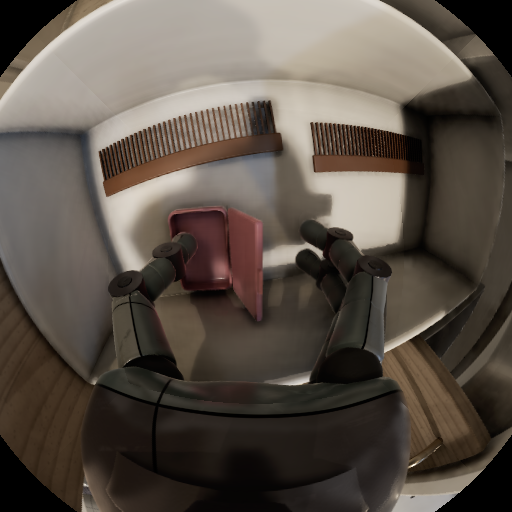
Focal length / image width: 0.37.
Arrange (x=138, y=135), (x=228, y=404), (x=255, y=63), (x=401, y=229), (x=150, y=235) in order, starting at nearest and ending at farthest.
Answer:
(x=228, y=404), (x=255, y=63), (x=138, y=135), (x=150, y=235), (x=401, y=229)

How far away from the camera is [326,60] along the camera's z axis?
66mm

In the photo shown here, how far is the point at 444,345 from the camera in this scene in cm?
21.9

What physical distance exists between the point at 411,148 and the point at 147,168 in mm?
251

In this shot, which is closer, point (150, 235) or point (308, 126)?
point (308, 126)

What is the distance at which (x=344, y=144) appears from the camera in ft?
0.414

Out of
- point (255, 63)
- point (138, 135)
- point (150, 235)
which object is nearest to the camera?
point (255, 63)

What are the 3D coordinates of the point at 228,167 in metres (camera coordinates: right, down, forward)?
(-0.020, -0.066, 0.128)

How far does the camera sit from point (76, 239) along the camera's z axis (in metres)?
0.099

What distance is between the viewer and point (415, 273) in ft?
0.472

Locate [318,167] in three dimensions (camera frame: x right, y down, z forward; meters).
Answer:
(0.049, -0.070, 0.131)

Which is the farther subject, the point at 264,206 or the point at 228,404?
the point at 264,206

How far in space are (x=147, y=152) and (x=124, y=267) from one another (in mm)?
108

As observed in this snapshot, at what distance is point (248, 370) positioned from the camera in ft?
0.308

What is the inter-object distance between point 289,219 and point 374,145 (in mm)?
109

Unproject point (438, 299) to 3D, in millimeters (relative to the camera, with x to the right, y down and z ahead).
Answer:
(159, 38, 105)

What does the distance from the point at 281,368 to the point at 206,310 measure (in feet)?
0.258

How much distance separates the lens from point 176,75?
0.233 ft

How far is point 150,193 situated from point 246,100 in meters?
0.103

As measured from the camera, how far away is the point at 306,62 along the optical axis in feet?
0.234

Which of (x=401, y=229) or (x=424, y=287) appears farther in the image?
(x=401, y=229)

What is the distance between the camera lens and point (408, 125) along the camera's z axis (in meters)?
0.118

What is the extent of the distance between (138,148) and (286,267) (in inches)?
6.43
